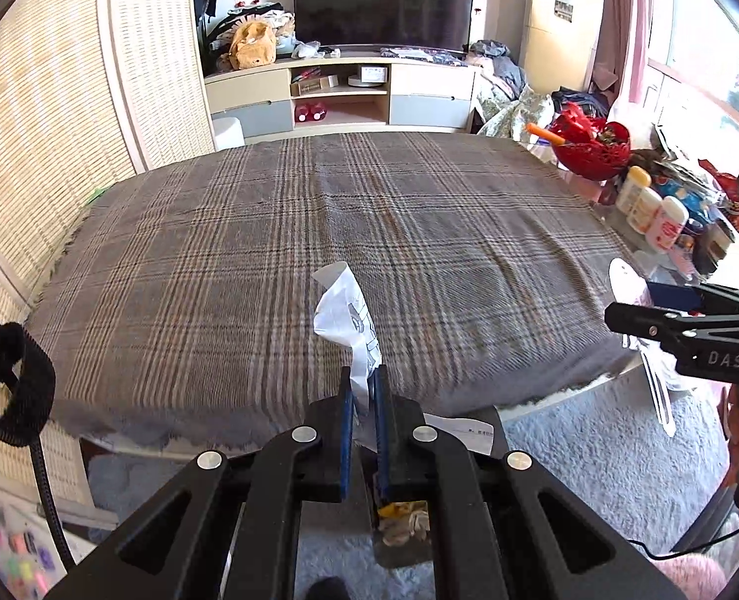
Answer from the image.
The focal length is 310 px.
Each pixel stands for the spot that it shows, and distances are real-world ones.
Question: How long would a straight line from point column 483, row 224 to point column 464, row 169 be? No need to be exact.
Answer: 160 millimeters

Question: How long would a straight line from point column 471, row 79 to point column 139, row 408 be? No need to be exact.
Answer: 1825 millimeters

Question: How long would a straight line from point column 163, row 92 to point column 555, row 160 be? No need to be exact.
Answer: 1090 millimeters

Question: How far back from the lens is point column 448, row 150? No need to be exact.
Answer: 524 millimeters

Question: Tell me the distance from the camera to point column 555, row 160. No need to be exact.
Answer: 552 millimeters

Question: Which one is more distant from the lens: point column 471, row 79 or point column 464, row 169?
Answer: point column 471, row 79

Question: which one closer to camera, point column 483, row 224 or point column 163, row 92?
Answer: point column 483, row 224

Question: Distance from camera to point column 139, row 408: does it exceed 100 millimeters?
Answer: yep

